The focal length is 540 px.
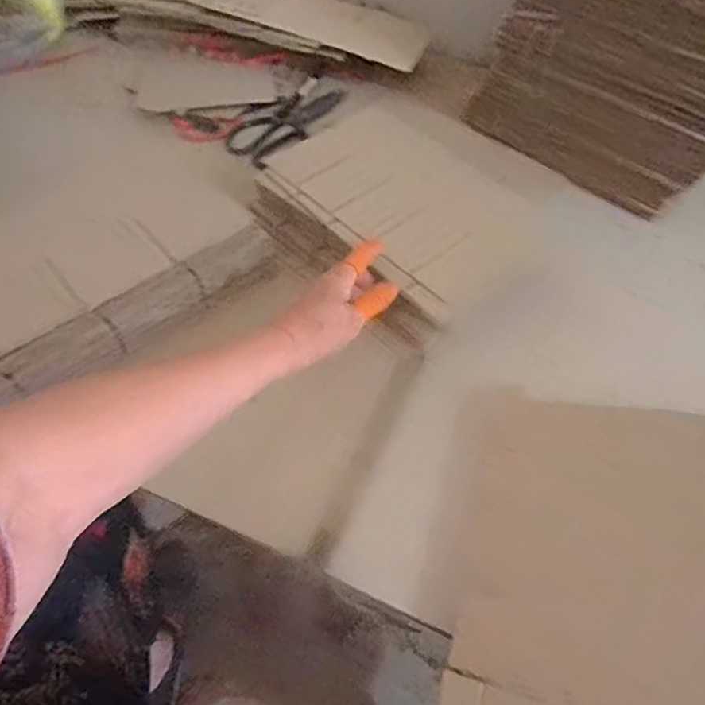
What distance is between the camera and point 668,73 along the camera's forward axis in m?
0.59

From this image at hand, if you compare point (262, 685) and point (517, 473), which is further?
point (262, 685)

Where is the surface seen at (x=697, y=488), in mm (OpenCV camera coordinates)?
(250, 99, 388)

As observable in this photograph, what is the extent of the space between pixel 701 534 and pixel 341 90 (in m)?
0.70

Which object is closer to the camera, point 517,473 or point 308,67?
point 517,473

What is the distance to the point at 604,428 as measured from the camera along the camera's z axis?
0.45m

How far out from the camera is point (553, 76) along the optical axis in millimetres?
667

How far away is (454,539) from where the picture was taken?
0.47m

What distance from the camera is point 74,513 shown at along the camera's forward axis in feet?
0.93

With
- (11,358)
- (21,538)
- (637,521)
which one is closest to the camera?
(21,538)

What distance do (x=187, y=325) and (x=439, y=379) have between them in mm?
261

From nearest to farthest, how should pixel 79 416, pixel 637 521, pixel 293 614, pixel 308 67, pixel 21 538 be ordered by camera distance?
pixel 21 538 → pixel 79 416 → pixel 637 521 → pixel 293 614 → pixel 308 67

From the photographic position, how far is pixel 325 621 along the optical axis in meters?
0.76

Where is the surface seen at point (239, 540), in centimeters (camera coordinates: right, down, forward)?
(-17.8, 29.9, 82.7)

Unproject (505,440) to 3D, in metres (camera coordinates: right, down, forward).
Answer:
(0.139, 0.081, 0.484)

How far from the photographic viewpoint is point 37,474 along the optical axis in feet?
0.87

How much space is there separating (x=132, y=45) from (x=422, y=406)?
692mm

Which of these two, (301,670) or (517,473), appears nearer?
(517,473)

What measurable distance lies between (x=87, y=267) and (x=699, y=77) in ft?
2.22

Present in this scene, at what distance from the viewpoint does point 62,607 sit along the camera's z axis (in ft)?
1.21

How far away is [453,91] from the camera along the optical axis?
32.18 inches

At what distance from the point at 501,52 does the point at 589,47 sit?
10.2 centimetres

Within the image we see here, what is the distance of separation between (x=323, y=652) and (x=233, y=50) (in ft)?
2.90
